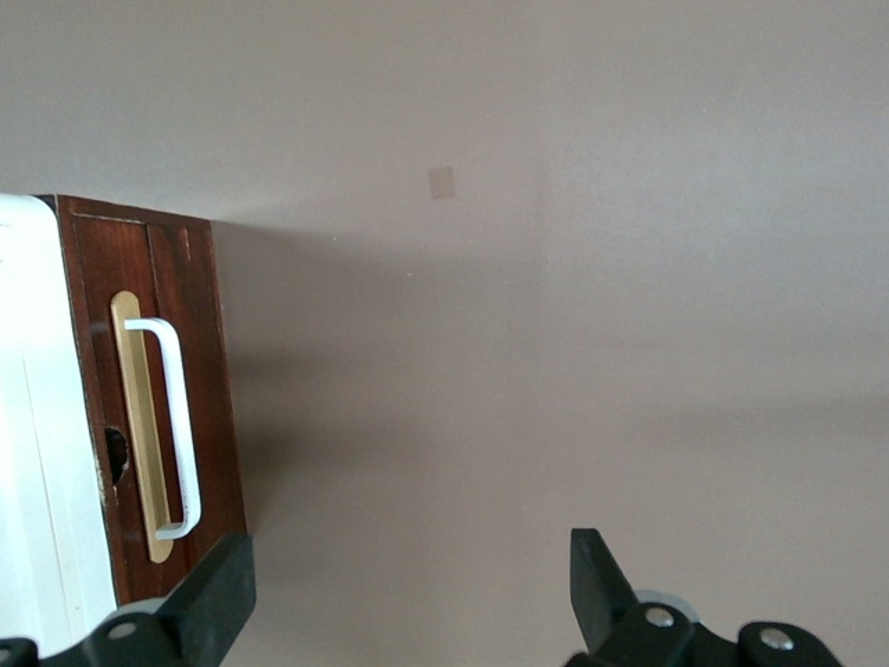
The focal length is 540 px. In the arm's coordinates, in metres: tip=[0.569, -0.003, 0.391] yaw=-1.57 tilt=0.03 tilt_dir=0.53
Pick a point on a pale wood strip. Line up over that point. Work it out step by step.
Pale wood strip: pixel (134, 431)
Spot straight below the gripper: (439, 338)
Error right in the image ≈ -0.219 m
Error up in the image ≈ -0.043 m
Image right, in the arm's axes = (cos(yaw), sin(yaw)) = (cos(-1.57), sin(-1.57)) = (0.001, -1.000)
Image up, in the arm's axes = (-sin(yaw), cos(yaw)) = (1.000, 0.001)
Move = error right · image right + error up · image up = -0.219 · (0.001, -1.000) + (-0.043) · (1.000, 0.001) = (-0.043, 0.219) m
New position = tip + move = (0.569, -0.003) + (-0.043, 0.219) = (0.526, 0.216) m
Length of the move = √((-0.043)² + 0.219²) = 0.223 m
Already lined up (within 0.02 m)? 0.223 ≥ 0.02, so no
